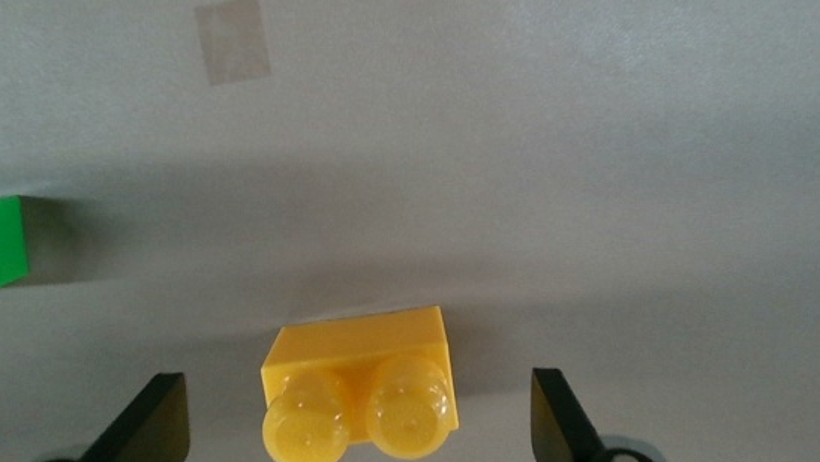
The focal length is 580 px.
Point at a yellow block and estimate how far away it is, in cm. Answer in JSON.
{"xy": [359, 380], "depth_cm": 19.1}
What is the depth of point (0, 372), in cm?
22.3
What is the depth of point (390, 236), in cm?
22.2
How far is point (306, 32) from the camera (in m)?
0.215
